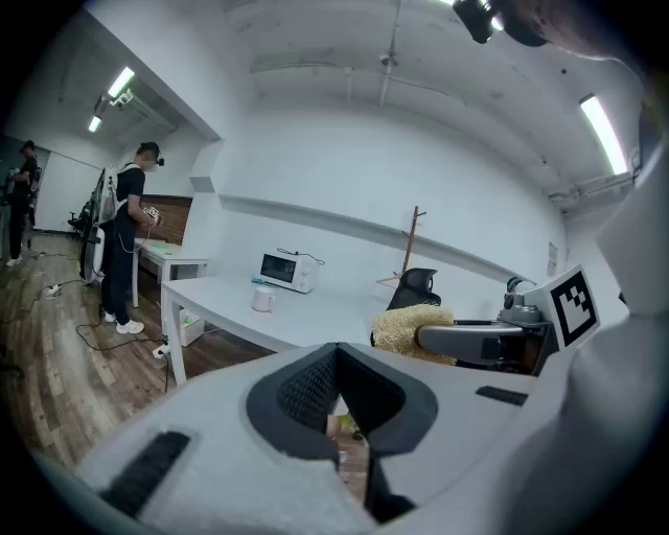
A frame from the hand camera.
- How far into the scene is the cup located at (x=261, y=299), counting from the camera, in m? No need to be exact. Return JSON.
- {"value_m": 0.63}
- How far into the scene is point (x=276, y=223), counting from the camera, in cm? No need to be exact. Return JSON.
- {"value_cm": 160}
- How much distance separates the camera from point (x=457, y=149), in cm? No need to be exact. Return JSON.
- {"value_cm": 130}
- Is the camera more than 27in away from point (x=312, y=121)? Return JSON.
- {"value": true}
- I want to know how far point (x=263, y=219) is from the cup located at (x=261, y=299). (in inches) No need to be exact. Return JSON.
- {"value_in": 50}
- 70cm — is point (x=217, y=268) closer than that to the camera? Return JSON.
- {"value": false}
